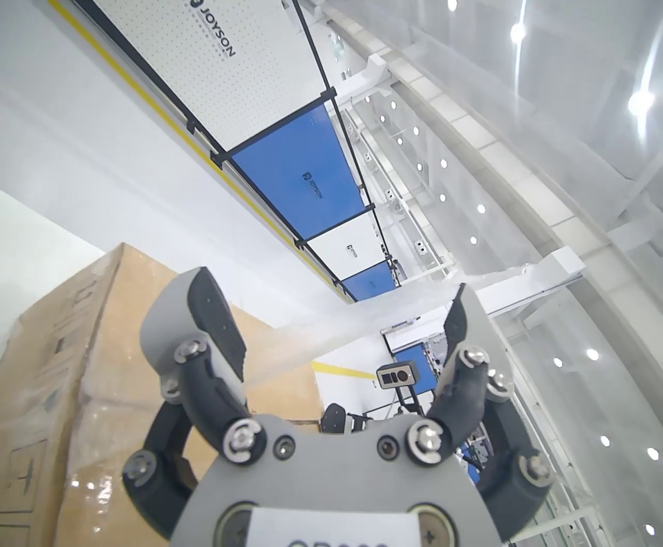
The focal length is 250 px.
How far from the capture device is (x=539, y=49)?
3.884 metres

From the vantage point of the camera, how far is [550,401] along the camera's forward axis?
18.865ft

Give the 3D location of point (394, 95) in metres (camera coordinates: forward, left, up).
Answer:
(7.841, -1.916, 5.782)

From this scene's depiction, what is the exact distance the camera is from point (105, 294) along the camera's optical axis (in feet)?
0.517

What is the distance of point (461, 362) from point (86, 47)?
219.2 cm

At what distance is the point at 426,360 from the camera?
6.115 metres

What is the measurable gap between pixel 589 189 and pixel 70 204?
22.878 ft

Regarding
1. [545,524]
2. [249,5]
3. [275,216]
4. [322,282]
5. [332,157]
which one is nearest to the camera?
[249,5]

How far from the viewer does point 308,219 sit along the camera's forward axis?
296.7cm

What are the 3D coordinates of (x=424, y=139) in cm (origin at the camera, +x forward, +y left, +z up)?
(760.3, -276.4, 419.2)

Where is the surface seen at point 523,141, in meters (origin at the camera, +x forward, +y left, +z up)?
(5.210, -4.135, 2.921)

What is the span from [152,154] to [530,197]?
6719mm

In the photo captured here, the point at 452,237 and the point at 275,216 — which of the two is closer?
the point at 275,216

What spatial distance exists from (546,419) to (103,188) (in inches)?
352.61

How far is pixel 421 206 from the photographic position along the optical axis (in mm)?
7999

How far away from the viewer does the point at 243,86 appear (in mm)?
1745

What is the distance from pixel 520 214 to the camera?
587.7cm

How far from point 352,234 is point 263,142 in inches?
63.42

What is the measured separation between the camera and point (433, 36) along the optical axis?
5.782 metres

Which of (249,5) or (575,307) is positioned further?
(575,307)

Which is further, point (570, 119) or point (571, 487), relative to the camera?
point (571, 487)

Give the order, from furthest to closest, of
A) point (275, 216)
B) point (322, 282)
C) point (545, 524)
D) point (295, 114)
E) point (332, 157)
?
point (545, 524) > point (322, 282) > point (275, 216) > point (332, 157) > point (295, 114)

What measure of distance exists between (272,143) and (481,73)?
19.521ft
